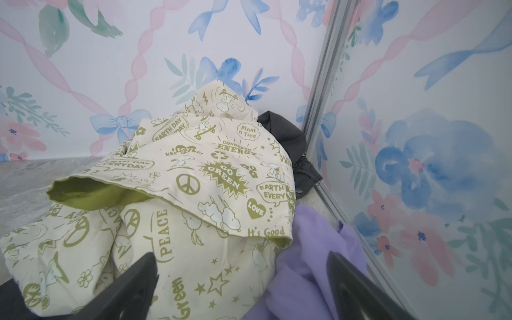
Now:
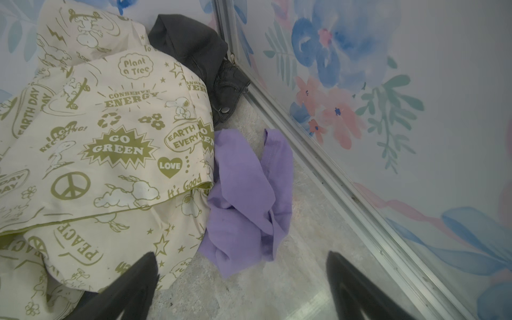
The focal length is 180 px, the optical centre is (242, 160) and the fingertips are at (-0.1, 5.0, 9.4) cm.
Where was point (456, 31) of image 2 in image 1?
out of view
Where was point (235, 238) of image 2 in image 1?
[307, 312]
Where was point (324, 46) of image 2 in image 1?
[413, 172]
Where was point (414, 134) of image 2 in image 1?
out of view
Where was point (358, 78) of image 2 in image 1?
[454, 209]
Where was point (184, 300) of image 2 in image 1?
out of view
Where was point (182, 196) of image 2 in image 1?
[255, 242]
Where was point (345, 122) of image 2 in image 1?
[431, 251]
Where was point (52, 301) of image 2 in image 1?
[99, 283]
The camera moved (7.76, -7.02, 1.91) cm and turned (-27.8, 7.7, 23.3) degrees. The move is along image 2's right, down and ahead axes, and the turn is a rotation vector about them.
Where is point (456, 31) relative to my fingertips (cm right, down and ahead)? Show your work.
In image 1: out of view, so can't triangulate
Estimated depth ≈ 13.6 cm
Right of the camera ≈ 16.1 cm
Down from the camera ≈ -9.1 cm
From the fingertips = (right, down, depth) - fingertips = (16.1, -9.1, 13.6) - (-0.1, 5.0, 9.4) = (16.2, -14.1, 4.2) cm
Between the fingers? no
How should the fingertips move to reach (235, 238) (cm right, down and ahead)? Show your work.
In image 1: (307, 312)
Lens distortion: small
With the camera's turn undone = (307, 312) rotated by (27.8, -7.7, -23.3) degrees = (298, 175)
Shift in x = 298 - 235 = 63 px
Pixels from centre = 298 - 242 = 56 px
Depth = (focal length · move right - pixels from centre · move ahead) / shift = (180 · 7.76 - 56 · 1.91) / 63 = (1396.8 - 106.96) / 63 = 1289.84 / 63 = 20.5 cm
Right of the camera ≈ -0.9 cm
Down from the camera ≈ 8.3 cm
From the fingertips = (right, down, depth) - fingertips = (-0.9, 8.3, 20.5) - (-0.1, 5.0, 9.4) = (-0.8, 3.3, 11.1) cm
Between the fingers? no
